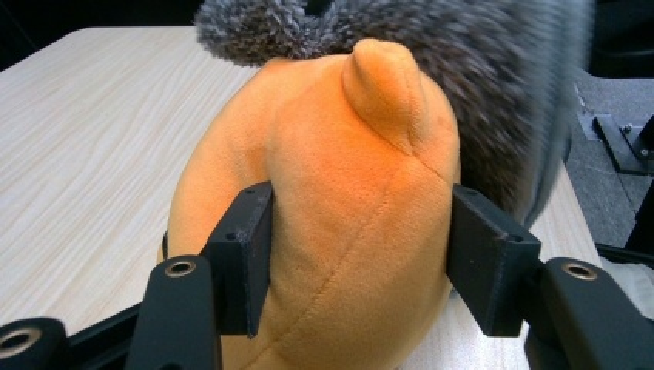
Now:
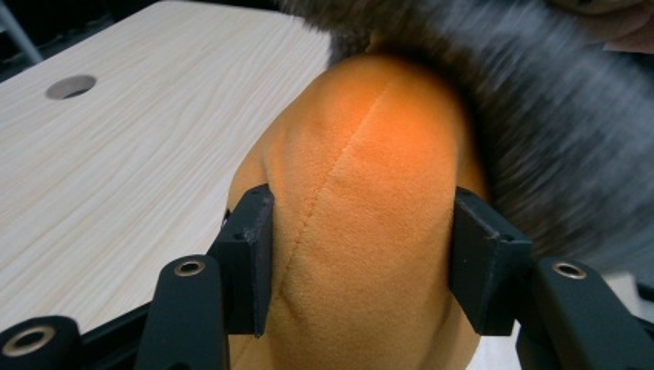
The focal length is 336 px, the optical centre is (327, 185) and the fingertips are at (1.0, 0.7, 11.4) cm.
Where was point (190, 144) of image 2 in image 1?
[108, 172]
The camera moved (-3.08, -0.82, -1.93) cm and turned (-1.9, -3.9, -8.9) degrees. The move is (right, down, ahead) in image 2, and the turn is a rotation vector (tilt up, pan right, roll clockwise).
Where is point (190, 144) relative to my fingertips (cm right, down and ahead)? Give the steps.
Same point in image 1: (108, 172)
Lens distortion: small
With the camera's turn undone = (108, 172) rotated by (1.9, 3.9, 8.9) degrees = (144, 131)
Disparity in x = 144 - 190 = -46 px
Pixels from centre = 144 - 327 = -183 px
Depth = (focal length · move right - pixels from centre · move ahead) / disparity = (336 · (-3.08) - (-183) · (-1.93)) / (-46) = (-1034.88 - 353.19) / (-46) = -1388.07 / (-46) = 30.2 cm
Right of the camera = (x - centre x) · depth / focal length = (190 - 327) · 30.2 / 336 = -12.3 cm
Down from the camera = (y - centre y) · depth / focal length = (144 - 185) · 30.2 / 336 = -3.7 cm
Offset = (right, down, depth) - fingertips = (-12.3, -3.7, 30.2) - (1.0, 0.7, 11.4) = (-13.3, -4.4, 18.8) cm
Between the fingers? no
